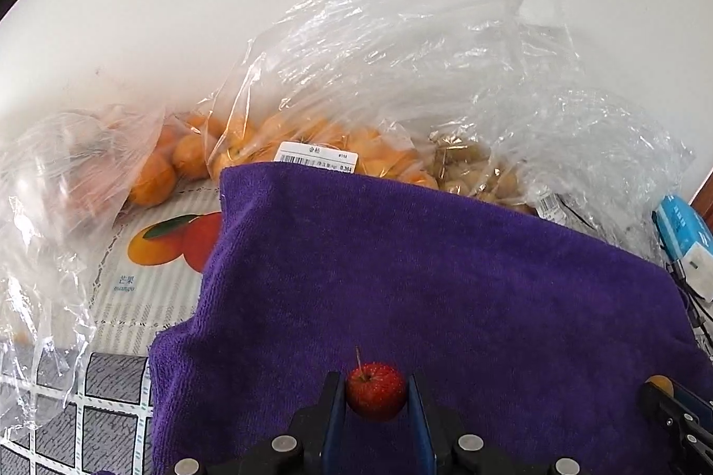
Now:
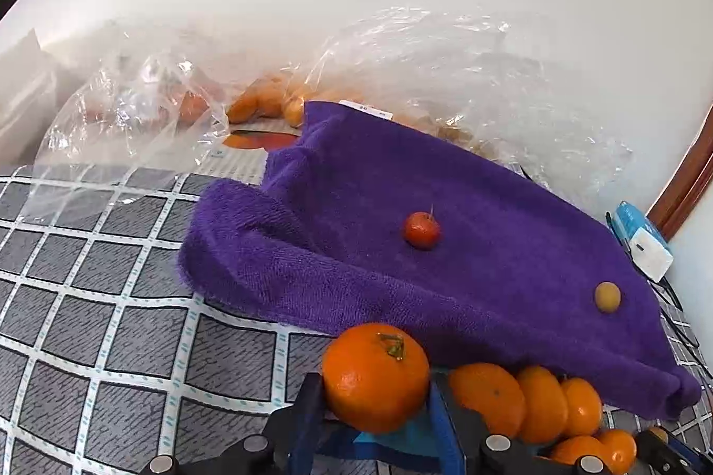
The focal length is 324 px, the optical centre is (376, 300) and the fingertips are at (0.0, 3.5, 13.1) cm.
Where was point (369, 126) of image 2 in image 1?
[320, 194]
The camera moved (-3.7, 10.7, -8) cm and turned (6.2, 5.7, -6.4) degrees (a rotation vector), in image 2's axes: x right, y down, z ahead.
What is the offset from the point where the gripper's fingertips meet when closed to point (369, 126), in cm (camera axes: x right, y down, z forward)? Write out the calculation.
Match in image 1: (320, 194)
Lens distortion: too large to triangulate
Depth by eye ≈ 25.6 cm
Right of the camera ≈ -0.6 cm
Down from the camera ≈ -15.3 cm
From the fingertips = (right, down, depth) − fingertips = (-0.6, -15.3, 25.6) − (0.0, 3.5, 13.1) = (-0.6, -18.8, 12.5) cm
Is that point where the fingertips would close? no
